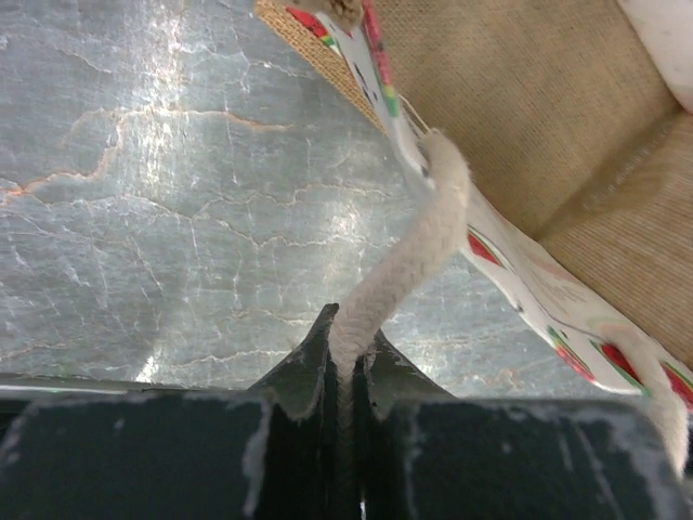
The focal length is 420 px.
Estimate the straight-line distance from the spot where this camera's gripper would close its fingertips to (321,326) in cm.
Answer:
2.9

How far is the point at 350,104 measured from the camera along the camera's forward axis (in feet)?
0.71

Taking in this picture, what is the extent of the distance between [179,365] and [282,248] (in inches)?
4.23

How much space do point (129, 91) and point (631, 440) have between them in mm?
224

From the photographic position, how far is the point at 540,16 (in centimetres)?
20.0

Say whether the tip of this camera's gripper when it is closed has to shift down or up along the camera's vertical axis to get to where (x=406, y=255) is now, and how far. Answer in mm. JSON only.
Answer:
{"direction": "up", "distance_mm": 20}

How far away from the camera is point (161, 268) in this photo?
0.785 ft

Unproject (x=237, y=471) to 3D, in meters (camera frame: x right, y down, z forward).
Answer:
(-0.009, 0.016, 0.031)

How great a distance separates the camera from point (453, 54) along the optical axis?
0.657 ft

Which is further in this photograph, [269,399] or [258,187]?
[258,187]

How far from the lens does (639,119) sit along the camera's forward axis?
0.746 feet

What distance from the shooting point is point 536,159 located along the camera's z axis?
0.756ft

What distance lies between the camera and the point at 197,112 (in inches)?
8.04

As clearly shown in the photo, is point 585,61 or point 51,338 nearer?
point 585,61

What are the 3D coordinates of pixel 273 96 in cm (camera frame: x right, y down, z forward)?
(-3.9, -8.0, 20.8)

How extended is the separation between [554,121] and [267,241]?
17.0cm

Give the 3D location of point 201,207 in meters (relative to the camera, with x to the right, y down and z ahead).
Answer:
(-0.081, -0.028, 0.227)

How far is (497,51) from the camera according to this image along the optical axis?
0.665 feet

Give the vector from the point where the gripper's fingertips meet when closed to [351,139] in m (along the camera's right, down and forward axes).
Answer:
(0.001, -0.083, 0.076)

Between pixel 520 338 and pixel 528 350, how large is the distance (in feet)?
0.06

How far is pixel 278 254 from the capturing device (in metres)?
0.25

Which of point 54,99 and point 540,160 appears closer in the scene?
point 54,99

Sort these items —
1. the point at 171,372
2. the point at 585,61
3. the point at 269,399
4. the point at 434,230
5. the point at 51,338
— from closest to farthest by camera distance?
the point at 269,399, the point at 434,230, the point at 585,61, the point at 51,338, the point at 171,372

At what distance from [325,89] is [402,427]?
204 millimetres

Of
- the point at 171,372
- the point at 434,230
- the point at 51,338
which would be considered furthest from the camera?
the point at 171,372

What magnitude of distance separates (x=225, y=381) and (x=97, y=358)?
80 millimetres

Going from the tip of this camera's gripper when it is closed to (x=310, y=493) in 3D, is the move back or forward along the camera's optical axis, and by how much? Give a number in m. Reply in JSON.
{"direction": "back", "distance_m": 0.091}
